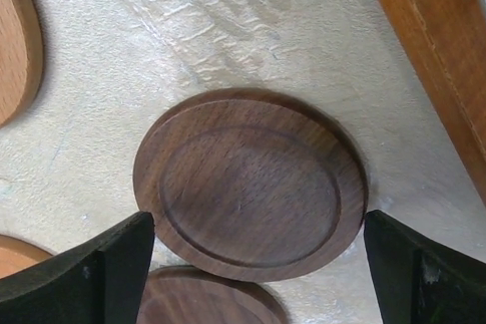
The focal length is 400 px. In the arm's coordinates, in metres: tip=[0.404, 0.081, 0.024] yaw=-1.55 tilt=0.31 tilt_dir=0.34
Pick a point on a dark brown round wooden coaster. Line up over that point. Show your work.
Dark brown round wooden coaster: at (251, 185)
Going straight down, the gripper lands at: (259, 210)
Gap right in the image ≈ -0.003 m
Gap up in the image ≈ 0.012 m
Image right, in the arm's axes = (cos(yaw), sin(yaw)) = (cos(-1.55), sin(-1.55)) = (0.021, -1.000)
Image up, in the arm's axes = (-sin(yaw), cos(yaw)) = (1.000, 0.021)
Move = gap right × image right + gap up × image up = -0.003 × (0.021, -1.000) + 0.012 × (1.000, 0.021) = (0.012, 0.003) m
Goal = tip + move = (0.404, 0.081) + (0.012, 0.003) = (0.416, 0.084) m
Distance to move = √(0.012² + 0.003²) = 0.012 m
Already lined up (within 0.02 m)? 0.012 < 0.02, so yes
